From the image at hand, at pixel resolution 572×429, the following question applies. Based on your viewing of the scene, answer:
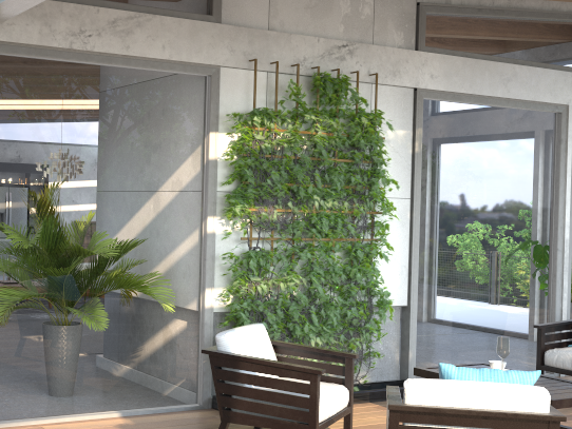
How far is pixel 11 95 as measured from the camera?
6308 mm

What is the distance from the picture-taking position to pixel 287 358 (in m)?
6.57

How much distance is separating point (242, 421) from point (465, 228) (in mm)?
3659

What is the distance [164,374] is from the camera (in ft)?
23.1

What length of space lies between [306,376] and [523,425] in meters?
1.58

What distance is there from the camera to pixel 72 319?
6.59m

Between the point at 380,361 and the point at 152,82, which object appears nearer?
the point at 152,82

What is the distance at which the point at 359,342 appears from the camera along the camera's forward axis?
26.7 feet

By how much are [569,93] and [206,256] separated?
431cm

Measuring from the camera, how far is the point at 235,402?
5886mm

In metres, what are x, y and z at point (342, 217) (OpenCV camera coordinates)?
(0.45, 0.03, 7.67)

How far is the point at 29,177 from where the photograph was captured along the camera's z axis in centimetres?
639

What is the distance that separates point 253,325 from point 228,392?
2.11ft

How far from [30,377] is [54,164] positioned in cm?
151

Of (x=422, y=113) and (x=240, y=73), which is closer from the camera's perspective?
(x=240, y=73)

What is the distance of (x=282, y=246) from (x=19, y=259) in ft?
7.19

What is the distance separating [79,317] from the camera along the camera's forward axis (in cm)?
663

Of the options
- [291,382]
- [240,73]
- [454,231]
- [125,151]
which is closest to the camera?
[291,382]

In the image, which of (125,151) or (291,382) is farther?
(125,151)

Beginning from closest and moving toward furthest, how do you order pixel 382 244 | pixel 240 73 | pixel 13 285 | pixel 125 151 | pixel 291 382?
1. pixel 291 382
2. pixel 13 285
3. pixel 125 151
4. pixel 240 73
5. pixel 382 244

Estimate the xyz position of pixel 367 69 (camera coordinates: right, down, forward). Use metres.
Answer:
(0.68, -1.23, 8.00)

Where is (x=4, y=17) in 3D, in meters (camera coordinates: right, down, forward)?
(-1.75, -1.23, 5.69)

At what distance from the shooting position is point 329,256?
768 cm
